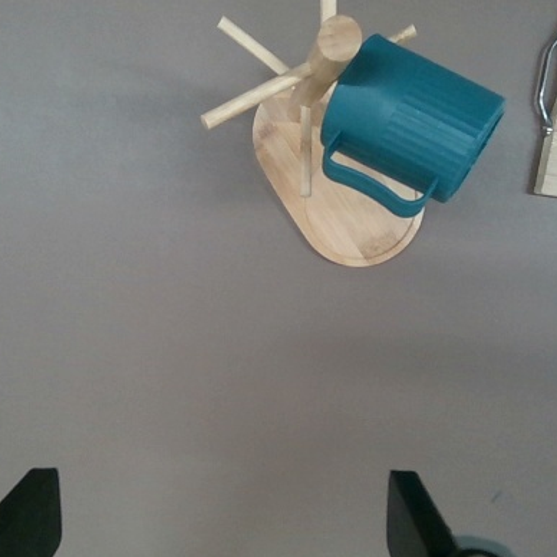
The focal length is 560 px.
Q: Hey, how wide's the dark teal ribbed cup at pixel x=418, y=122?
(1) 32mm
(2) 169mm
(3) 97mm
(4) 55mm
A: 3
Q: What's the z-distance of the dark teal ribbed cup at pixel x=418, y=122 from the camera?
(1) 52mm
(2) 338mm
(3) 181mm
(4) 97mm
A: 2
